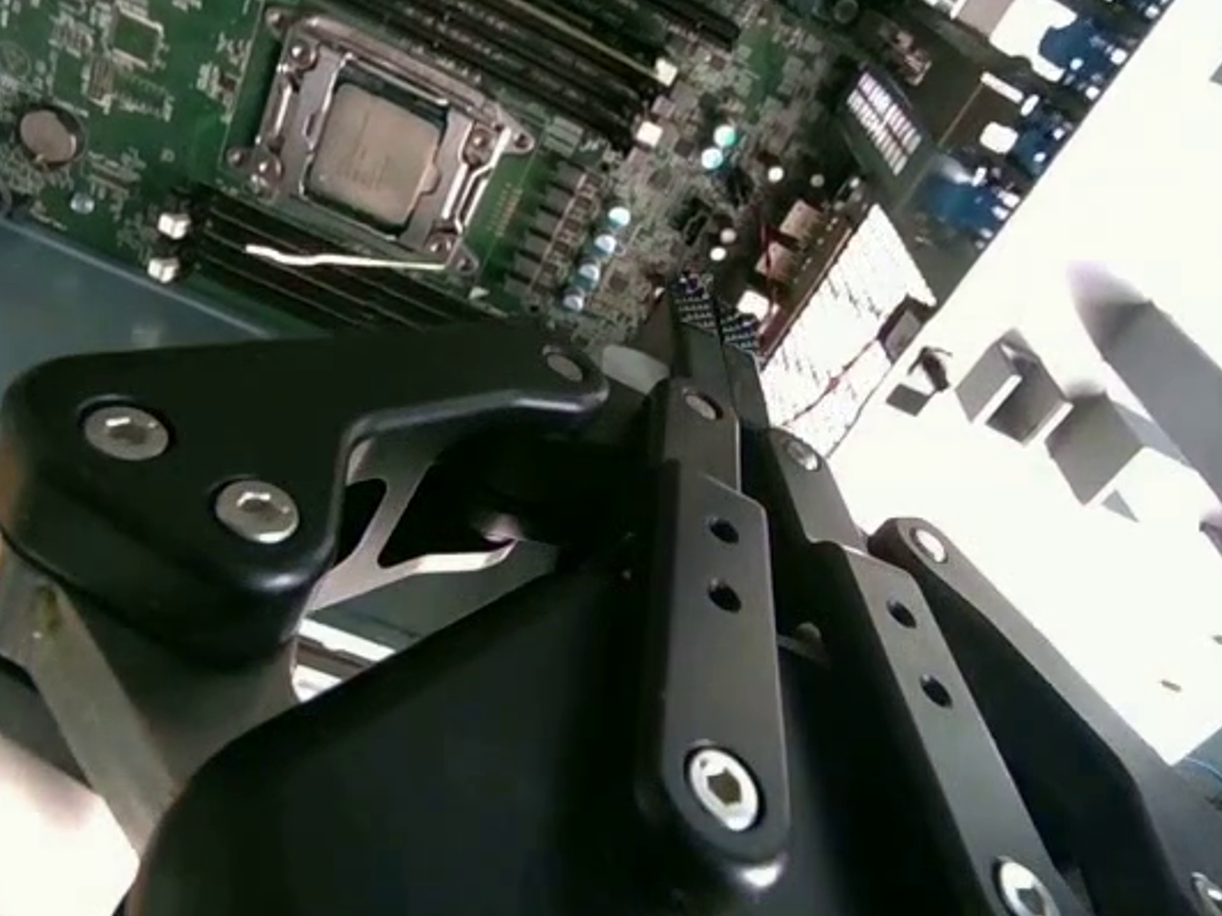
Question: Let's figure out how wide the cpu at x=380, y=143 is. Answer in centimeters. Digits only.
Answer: 4.2

